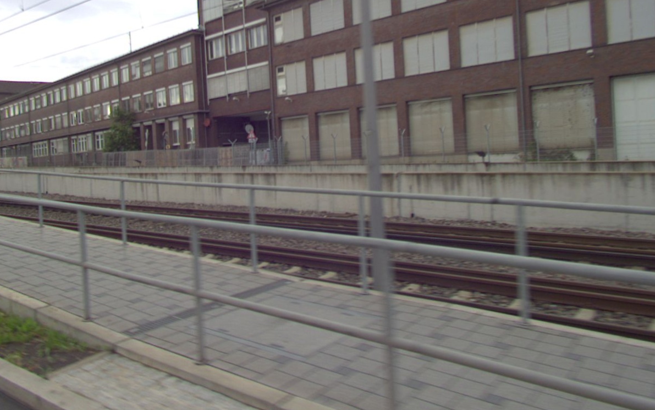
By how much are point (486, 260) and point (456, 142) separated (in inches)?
1170

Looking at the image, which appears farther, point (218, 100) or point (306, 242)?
point (218, 100)

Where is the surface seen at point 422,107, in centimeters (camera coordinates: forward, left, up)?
(3932, -650, 667)

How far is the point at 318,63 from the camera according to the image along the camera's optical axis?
4391cm

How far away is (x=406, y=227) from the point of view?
12.3 m

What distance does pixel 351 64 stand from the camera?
138 ft

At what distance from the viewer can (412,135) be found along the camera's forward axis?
4007 centimetres

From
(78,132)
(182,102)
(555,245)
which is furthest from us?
(78,132)

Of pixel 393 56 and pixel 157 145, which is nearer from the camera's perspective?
pixel 393 56

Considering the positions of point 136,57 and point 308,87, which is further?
point 136,57

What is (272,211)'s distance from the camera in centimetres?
1684

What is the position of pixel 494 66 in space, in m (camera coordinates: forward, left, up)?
(35.83, -10.31, 8.49)

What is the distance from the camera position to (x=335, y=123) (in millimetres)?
43822

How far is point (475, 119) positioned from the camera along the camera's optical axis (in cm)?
3727

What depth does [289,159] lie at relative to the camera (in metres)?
47.3

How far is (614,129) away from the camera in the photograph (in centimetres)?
3291

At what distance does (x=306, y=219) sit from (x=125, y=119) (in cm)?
5431

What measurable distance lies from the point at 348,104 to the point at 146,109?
2892 cm

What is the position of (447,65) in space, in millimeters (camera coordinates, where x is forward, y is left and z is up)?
(37689, -7891, 9062)

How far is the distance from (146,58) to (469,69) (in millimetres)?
38187

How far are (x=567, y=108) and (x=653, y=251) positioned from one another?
26525mm

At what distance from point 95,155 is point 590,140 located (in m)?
53.3

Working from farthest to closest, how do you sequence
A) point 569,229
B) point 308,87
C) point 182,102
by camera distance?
point 182,102 > point 308,87 > point 569,229
